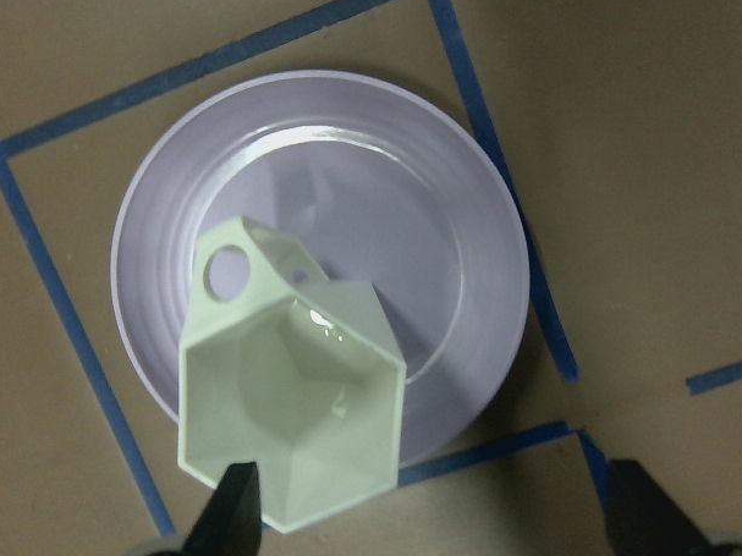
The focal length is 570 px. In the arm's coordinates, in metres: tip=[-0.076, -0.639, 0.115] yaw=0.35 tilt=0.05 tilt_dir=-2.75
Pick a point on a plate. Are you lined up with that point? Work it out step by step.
Plate: pixel (337, 159)
Going straight down, the gripper lands at: (430, 346)
Offset right in the picture ~ -0.045 m
Offset up in the picture ~ 0.096 m
Picture right, in the arm's axes = (cos(yaw), sin(yaw)) = (cos(0.35), sin(0.35)) = (0.939, 0.343)
Picture up, in the arm's axes = (-sin(yaw), cos(yaw)) = (-0.343, 0.939)
Move = offset right * picture right + offset up * picture up = -0.045 * (0.939, 0.343) + 0.096 * (-0.343, 0.939) = (-0.075, 0.075) m
Target = tip + move = (-0.076, -0.639) + (-0.075, 0.075) = (-0.151, -0.564) m
Length of the move = sqrt((-0.075)**2 + 0.075**2) = 0.106 m
Lined up (within 0.02 m)? 0.106 >= 0.02, so no
